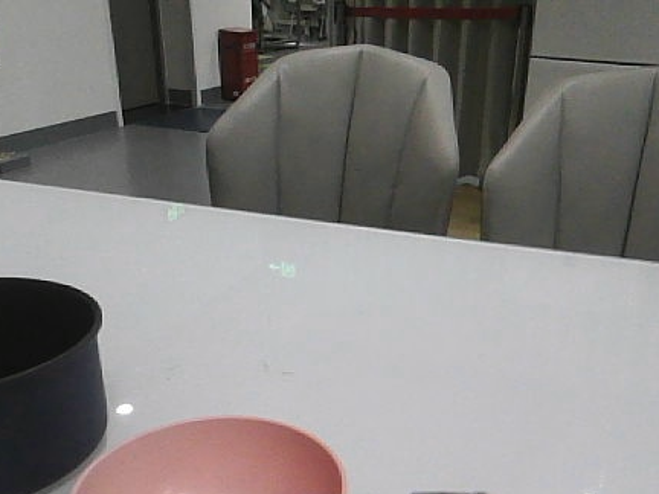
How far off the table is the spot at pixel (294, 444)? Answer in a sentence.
Its height is 4.9 cm.
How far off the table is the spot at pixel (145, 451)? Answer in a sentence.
Its height is 5.4 cm.
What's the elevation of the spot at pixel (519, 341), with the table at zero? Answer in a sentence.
Its height is 0.0 cm.
